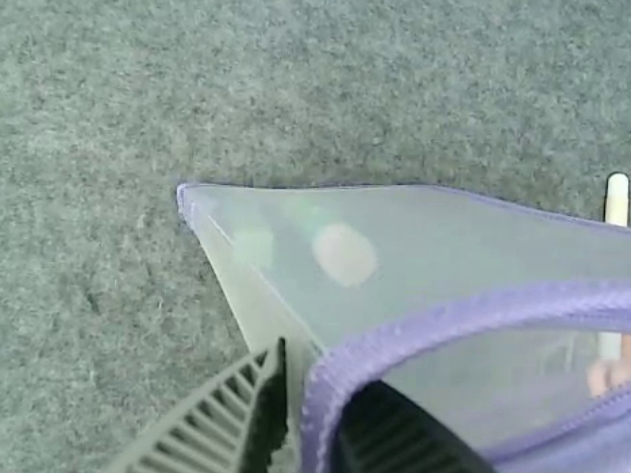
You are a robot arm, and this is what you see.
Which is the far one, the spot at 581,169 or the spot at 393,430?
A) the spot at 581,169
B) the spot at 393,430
A) the spot at 581,169
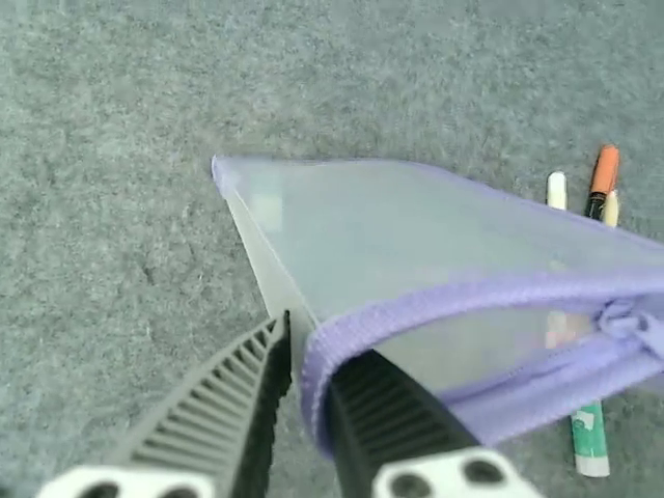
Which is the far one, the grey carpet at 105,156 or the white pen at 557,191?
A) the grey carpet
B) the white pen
B) the white pen
